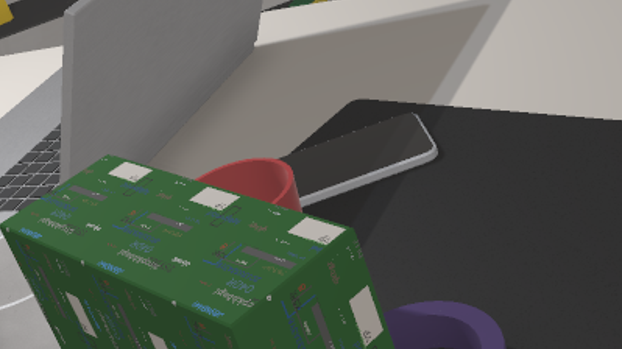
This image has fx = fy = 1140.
estimated 3D distance, the phone @ (360, 158) to pixel (359, 151)	10 mm.
estimated 3D distance, pixel (147, 128) to pixel (415, 137)	235 mm.
estimated 3D distance, pixel (471, 259) to pixel (253, 169)	153 mm.
estimated 3D distance, pixel (10, 279) to pixel (212, 253)	335 mm.
viewer distance to the phone @ (360, 158)	857 mm.
pixel (10, 279) camera depth	708 mm.
measured depth of pixel (471, 259)	716 mm.
